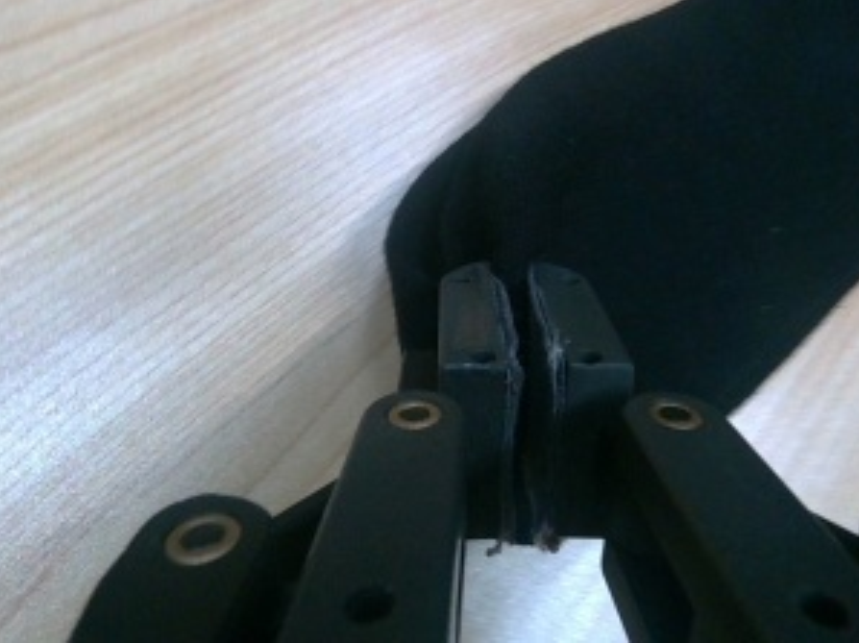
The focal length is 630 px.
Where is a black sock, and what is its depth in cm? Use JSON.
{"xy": [722, 154], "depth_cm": 14.3}
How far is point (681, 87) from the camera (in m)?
0.148
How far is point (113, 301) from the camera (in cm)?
11.2
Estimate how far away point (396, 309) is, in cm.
11.8
